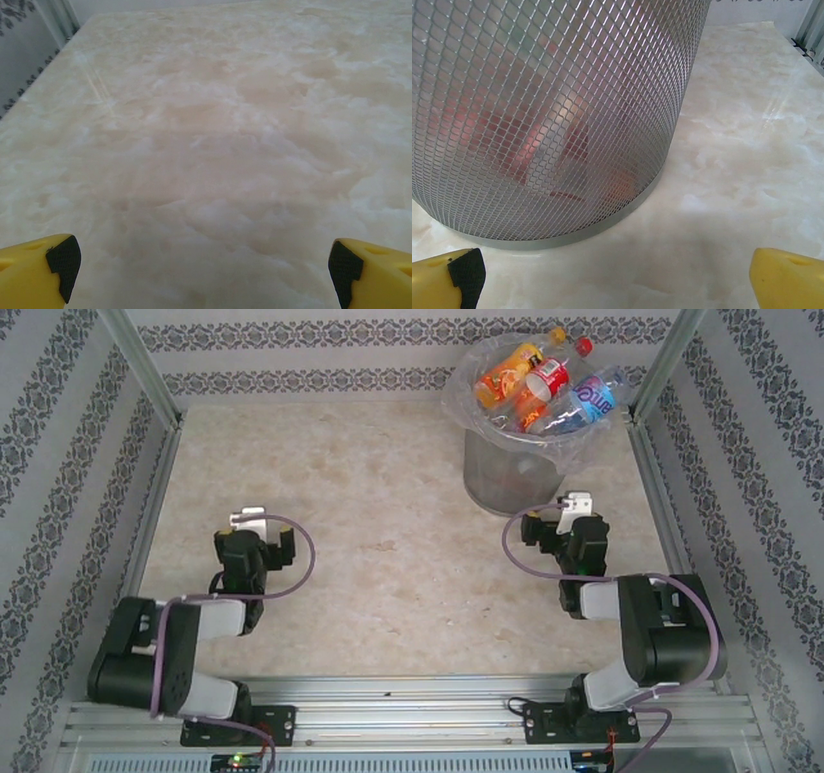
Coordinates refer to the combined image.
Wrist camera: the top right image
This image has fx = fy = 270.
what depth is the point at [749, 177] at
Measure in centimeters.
The depth is 21.9 centimeters.
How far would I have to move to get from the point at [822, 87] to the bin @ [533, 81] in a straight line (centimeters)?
About 34.3 centimeters, straight-line.
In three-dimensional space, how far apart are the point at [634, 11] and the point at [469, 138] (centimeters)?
Just about 7.5 centimeters.
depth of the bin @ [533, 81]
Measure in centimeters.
Looks like 8.6 centimeters.
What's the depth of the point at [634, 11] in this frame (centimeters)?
Estimated at 8.7 centimeters.
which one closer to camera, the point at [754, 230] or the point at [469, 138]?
The point at [469, 138] sits closer.
